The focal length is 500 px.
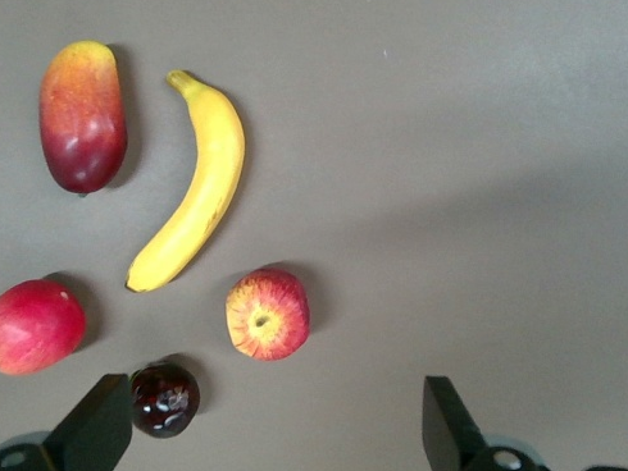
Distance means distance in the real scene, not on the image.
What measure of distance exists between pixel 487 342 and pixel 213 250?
0.848 ft

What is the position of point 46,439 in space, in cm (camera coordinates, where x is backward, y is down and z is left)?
(-11.8, 4.8, 6.3)

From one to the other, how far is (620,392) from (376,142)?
31.6 centimetres

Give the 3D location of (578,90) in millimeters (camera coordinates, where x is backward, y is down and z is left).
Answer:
(-411, -122, -222)

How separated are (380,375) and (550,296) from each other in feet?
0.55

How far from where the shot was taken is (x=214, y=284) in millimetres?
447

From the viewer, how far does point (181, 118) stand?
16.67 inches

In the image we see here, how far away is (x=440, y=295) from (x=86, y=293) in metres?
0.32

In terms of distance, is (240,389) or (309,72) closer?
(309,72)

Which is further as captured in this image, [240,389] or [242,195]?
[240,389]

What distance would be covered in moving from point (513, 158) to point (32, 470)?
40.9cm

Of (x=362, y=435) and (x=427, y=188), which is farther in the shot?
(x=362, y=435)

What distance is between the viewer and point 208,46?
1.355 feet

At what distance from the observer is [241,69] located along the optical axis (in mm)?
415

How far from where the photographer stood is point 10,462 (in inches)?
4.09

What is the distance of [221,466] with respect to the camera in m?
0.48

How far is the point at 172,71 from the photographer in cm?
41.5

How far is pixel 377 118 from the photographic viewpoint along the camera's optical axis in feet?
1.38

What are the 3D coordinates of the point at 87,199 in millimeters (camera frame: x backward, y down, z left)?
(-437, -33, 201)

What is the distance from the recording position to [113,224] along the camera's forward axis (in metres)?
0.44

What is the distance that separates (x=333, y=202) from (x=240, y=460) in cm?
26.0
